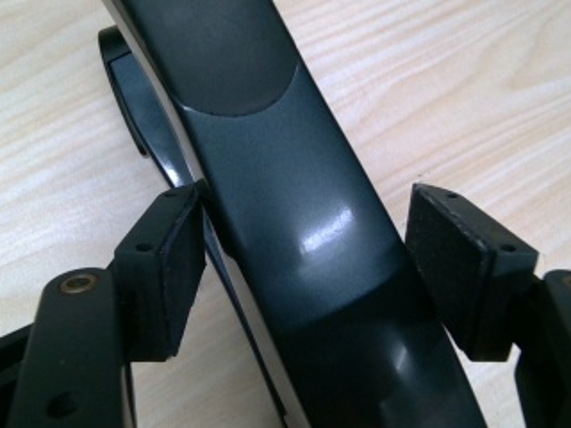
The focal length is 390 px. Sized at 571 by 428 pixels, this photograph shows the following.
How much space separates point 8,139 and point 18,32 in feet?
0.170

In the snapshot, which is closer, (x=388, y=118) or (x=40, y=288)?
(x=40, y=288)

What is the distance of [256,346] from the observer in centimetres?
15.1

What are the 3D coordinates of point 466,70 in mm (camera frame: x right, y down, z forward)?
(93, -74, 200)

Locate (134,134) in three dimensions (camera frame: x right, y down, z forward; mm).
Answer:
(-63, -33, 159)

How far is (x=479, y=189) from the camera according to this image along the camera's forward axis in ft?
0.599

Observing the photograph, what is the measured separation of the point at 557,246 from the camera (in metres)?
0.181

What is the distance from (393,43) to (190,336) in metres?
0.170

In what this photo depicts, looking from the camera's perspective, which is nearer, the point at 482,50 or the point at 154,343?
the point at 154,343

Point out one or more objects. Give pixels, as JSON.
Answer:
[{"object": "stapler", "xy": [295, 205]}]

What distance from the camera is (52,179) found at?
0.156 m

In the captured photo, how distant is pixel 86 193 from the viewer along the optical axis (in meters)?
0.156

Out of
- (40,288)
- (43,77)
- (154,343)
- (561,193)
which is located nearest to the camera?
(154,343)

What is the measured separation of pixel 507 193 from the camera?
0.604 feet

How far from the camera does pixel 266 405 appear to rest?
147mm

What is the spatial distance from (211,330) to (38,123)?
11.4 centimetres

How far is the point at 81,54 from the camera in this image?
171mm

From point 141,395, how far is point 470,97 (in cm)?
20.1
